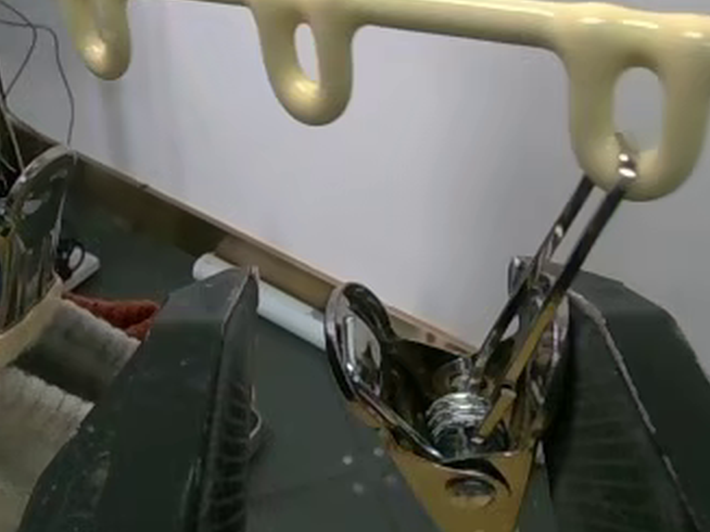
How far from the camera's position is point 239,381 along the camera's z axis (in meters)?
0.08

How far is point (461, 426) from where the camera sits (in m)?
0.09

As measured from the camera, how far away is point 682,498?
65 mm

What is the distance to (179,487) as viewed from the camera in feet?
0.21

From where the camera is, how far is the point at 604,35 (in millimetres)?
76

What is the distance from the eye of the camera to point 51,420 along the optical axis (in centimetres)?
13.3

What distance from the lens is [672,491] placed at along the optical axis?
0.215 ft

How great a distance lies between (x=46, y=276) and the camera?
0.439ft

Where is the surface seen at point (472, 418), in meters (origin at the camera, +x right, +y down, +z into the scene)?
(0.012, 0.016, 0.090)

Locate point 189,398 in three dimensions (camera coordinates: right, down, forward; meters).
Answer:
(-0.014, 0.011, 0.072)

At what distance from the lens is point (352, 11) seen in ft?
0.27

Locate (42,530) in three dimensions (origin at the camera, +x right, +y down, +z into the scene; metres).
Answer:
(-0.023, 0.020, 0.063)
